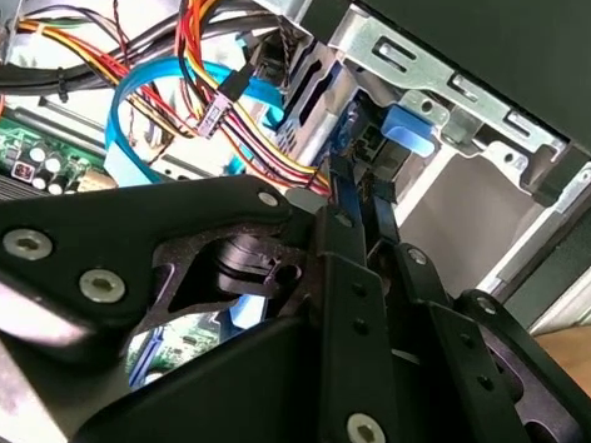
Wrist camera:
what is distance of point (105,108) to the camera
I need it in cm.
approximately 29.8 centimetres

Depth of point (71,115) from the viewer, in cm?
approximately 29.8 centimetres

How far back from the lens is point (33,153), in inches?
approximately 11.5 inches

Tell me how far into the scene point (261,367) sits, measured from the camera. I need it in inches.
approximately 3.0 inches

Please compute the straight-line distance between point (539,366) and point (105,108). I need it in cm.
approximately 27.3 centimetres

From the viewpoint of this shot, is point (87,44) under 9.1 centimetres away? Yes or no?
no

